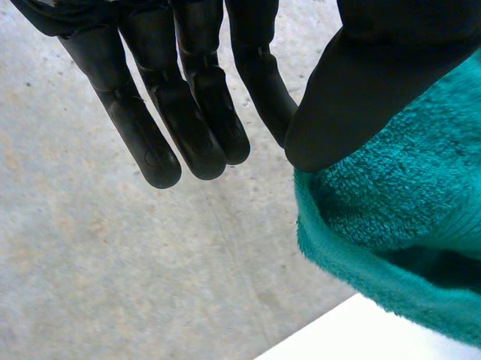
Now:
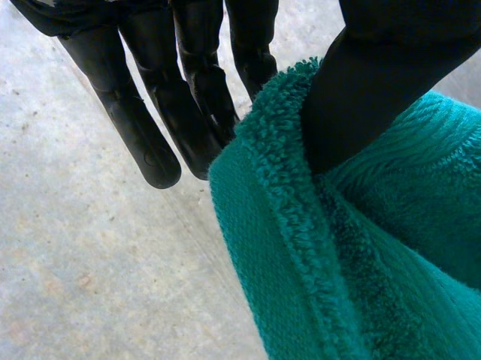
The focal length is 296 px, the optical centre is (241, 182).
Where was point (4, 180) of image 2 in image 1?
[43, 108]
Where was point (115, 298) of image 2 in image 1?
[122, 251]
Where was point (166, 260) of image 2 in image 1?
[181, 227]
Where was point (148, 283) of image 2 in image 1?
[158, 246]
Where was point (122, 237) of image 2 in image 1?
[142, 193]
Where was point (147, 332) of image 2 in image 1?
[146, 294]
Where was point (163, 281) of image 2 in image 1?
[173, 248]
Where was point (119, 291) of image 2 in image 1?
[127, 246]
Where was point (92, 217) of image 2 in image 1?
[118, 165]
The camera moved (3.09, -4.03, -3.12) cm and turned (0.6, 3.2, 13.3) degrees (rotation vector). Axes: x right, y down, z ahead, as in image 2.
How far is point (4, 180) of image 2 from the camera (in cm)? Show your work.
Match in image 1: (43, 108)
Lens distortion: small
Corrected for the turn = (43, 108) rotated by (-0.6, -3.2, -13.3) degrees = (7, 160)
Shift in y = 160 − 180 = -20 px
Pixels from centre = 160 − 182 = -22 px
Depth = (focal length × move down − pixels from centre × move ahead) ÷ shift = (296 × (-4.03) − (-22) × (-3.12)) ÷ (-20) = (-1192.88 − 68.64) ÷ (-20) = -1261.52 ÷ (-20) = 63.1 cm
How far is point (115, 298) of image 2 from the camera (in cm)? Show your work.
Match in image 1: (122, 251)
Lens distortion: small
Corrected for the turn = (122, 251) rotated by (-0.6, -3.2, -13.3) degrees = (122, 284)
Shift in y = 284 − 298 = -14 px
Pixels from centre = 284 − 182 = 102 px
Depth = (focal length × move down − pixels from centre × move ahead) ÷ shift = (296 × (-4.03) − 102 × (-3.12)) ÷ (-14) = (-1192.88 − (-318.24)) ÷ (-14) = -874.64 ÷ (-14) = 62.5 cm
